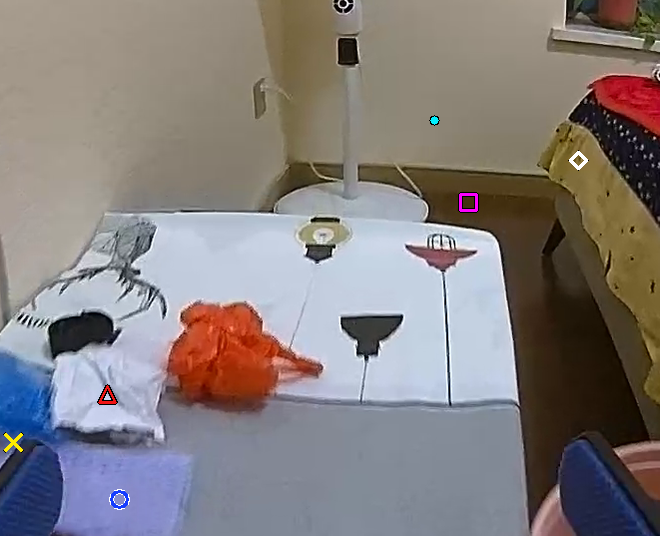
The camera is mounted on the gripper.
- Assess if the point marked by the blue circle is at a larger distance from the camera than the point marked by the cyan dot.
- No.
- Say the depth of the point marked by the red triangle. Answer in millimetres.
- 423mm.
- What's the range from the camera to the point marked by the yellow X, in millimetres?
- 370mm.
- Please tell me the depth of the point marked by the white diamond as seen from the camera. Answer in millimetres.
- 1124mm.
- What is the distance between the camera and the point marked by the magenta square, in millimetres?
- 1685mm.
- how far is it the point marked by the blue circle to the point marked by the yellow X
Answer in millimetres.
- 93mm.
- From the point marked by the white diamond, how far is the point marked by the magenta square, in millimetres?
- 571mm.
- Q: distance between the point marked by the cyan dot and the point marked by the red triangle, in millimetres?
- 1420mm.
